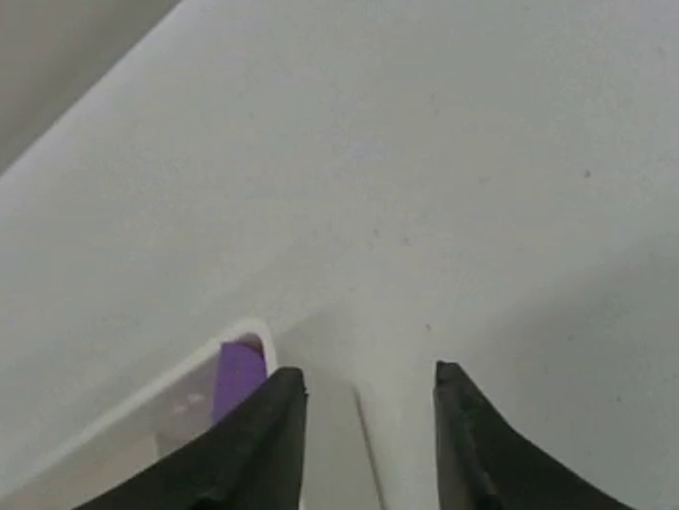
Would the spot at (375, 462) be more than 10cm from the camera in this shot?
Answer:
Yep.
Calculate the distance from the spot at (410, 381) to the spot at (375, 462).
Answer:
3.5cm.
Range to the spot at (410, 381)?
Answer:
30.9cm.
Taking depth into account, what's the distance between the spot at (63, 61) and the spot at (381, 493)?
Answer:
47.1cm.
In this picture, how far from the camera is the spot at (381, 493)?
Answer:
29.8cm.
